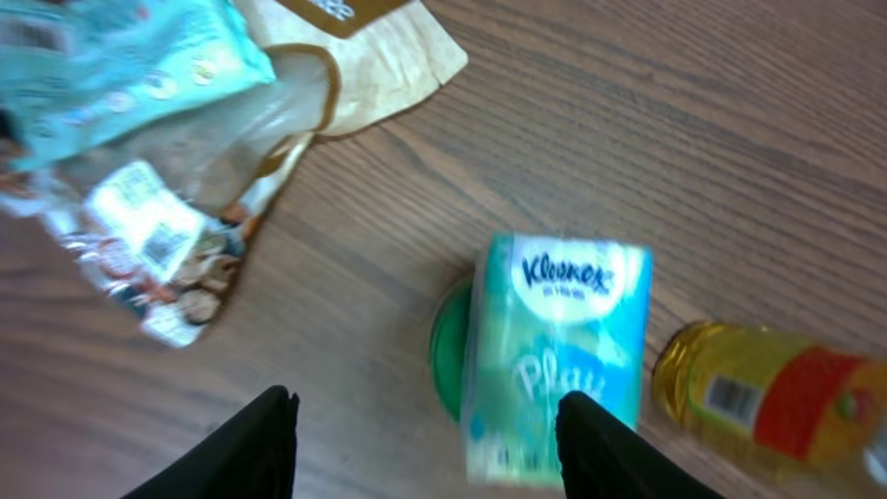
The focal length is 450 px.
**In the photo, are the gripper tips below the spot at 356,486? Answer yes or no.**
no

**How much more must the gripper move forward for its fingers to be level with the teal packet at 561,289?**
4.8 centimetres

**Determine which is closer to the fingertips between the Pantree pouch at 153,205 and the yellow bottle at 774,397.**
the yellow bottle

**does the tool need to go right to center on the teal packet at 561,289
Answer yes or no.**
yes

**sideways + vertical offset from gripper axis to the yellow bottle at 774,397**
right: 12.4 centimetres, down: 4.8 centimetres

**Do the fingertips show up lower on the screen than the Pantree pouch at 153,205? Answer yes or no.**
yes

